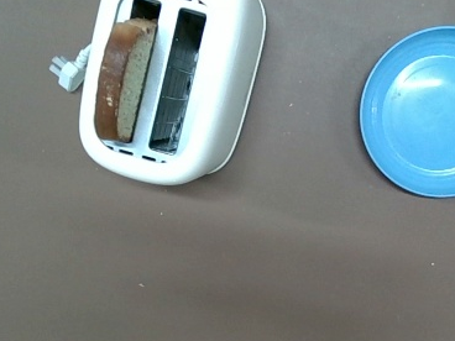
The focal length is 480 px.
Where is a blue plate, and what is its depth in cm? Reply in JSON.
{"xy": [446, 101], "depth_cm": 57.0}
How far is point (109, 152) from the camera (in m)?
0.436
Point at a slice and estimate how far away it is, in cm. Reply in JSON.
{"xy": [127, 52], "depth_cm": 38.0}
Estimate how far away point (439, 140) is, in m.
0.577
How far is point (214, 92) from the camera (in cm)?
42.7
